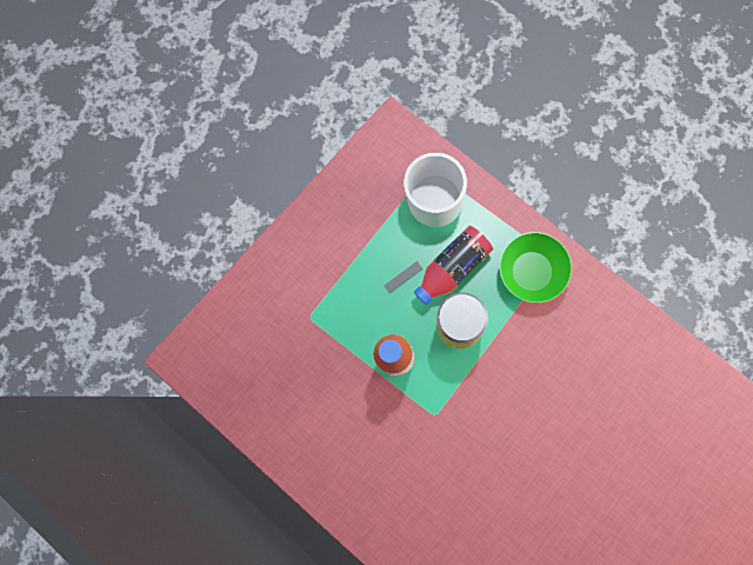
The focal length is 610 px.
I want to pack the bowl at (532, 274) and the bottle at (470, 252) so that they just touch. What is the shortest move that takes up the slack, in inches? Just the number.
0.7
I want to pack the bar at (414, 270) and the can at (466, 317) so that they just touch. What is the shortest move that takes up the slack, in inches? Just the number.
2.9
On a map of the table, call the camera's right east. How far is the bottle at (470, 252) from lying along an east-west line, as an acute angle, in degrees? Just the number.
45
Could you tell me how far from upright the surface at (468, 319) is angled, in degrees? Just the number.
90
